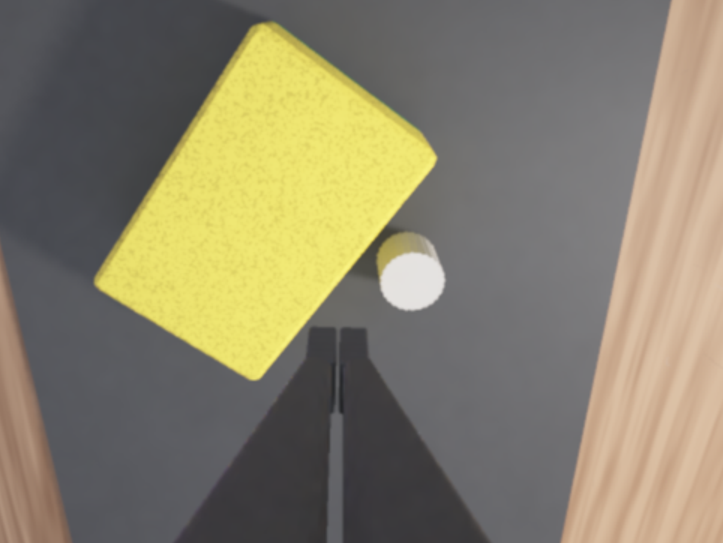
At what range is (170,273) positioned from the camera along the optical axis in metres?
0.195

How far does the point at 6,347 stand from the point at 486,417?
8.74 inches

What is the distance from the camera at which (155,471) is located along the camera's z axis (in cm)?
28.3

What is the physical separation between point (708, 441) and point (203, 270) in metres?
0.249

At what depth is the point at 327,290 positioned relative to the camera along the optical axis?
0.659 ft

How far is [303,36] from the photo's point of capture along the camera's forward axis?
20.2 cm

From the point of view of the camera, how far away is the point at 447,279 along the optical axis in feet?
0.803

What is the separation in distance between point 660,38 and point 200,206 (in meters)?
0.170

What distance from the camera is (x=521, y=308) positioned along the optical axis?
252 millimetres

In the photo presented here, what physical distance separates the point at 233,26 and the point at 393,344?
14.5 centimetres

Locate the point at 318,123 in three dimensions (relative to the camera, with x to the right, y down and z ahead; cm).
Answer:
(-1.3, -4.5, 17.6)

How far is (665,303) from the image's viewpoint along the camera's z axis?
0.257m

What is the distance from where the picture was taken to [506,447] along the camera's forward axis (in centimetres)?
28.4

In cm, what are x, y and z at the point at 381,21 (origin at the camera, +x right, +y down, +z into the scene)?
(0.7, -8.8, 20.1)
